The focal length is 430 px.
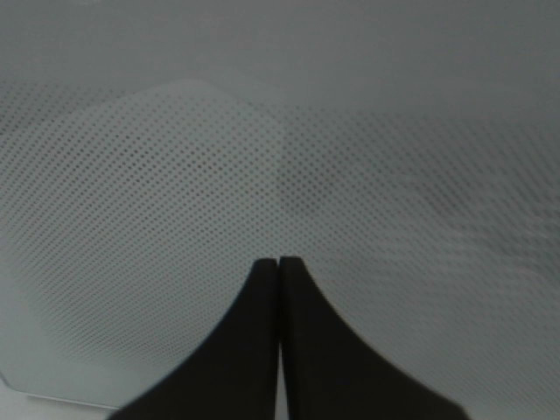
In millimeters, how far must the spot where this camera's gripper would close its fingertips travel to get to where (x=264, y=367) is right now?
51

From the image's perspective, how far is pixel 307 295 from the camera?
0.311 ft

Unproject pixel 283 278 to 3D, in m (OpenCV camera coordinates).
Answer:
(0.001, 0.021, 0.103)

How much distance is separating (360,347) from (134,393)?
25.9 centimetres

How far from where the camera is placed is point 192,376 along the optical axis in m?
0.068

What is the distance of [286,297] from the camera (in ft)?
0.311

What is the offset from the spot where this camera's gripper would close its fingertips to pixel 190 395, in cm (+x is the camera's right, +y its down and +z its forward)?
(-1.3, -0.2, -5.8)

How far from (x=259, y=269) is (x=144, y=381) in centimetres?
21.8

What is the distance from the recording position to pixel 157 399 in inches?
2.42

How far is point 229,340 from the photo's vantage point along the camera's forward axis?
0.079 meters

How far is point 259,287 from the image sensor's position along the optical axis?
0.324ft

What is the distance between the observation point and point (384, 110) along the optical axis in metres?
0.191

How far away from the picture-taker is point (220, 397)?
0.201 feet

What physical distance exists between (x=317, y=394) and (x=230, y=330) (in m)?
0.026

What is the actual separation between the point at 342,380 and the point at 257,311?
0.028m

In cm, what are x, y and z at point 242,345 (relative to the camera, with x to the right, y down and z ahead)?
(-0.6, 2.8, 7.7)

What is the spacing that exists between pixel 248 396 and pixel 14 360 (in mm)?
271

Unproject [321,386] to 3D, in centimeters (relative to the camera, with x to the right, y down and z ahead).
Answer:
(0.6, 2.9, 6.3)

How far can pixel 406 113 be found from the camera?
0.626 ft
